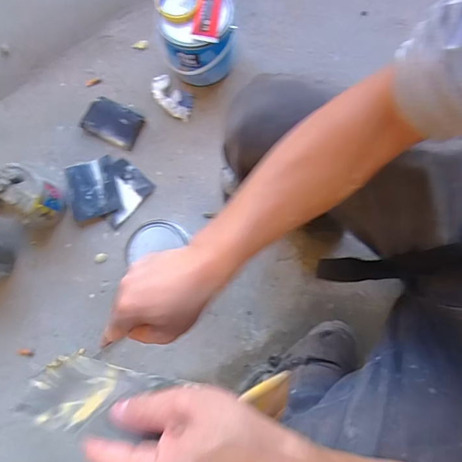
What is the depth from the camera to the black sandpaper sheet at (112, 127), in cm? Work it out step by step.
Opposite edges: (86, 110), (140, 134)
Physical size across the view ~ 14.1 cm
Size in pixels = sqrt((140 - 86)**2 + (134 - 110)**2) = 59 px
Focal length ~ 370 px
Depth = focal length * physical size / size in pixels = 370 * 14.1 / 59 = 88.4 cm
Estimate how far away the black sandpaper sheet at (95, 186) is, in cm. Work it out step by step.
Opposite edges: (86, 161), (96, 220)
Physical size across the view ~ 13.8 cm
Size in pixels = sqrt((96 - 86)**2 + (220 - 161)**2) = 60 px
Depth = focal length * physical size / size in pixels = 370 * 13.8 / 60 = 85.1 cm
